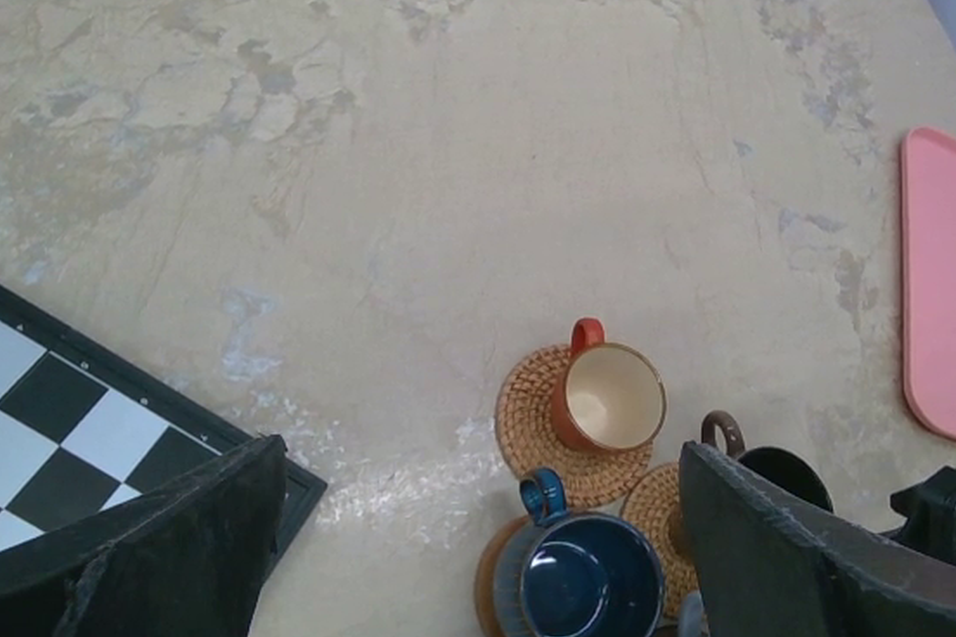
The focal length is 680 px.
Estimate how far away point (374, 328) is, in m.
0.421
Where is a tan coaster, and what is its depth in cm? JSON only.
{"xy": [482, 587], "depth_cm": 38.0}
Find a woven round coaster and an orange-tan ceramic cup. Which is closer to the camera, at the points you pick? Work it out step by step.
Woven round coaster: pixel (652, 506), depth: about 43.0 cm
Orange-tan ceramic cup: pixel (608, 397), depth: about 38.5 cm
Compare the depths: 38.5 < 43.0
Closer to the camera: orange-tan ceramic cup
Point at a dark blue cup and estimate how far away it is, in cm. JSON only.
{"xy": [579, 584], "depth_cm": 39.0}
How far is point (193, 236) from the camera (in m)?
0.406
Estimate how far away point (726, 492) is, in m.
0.116
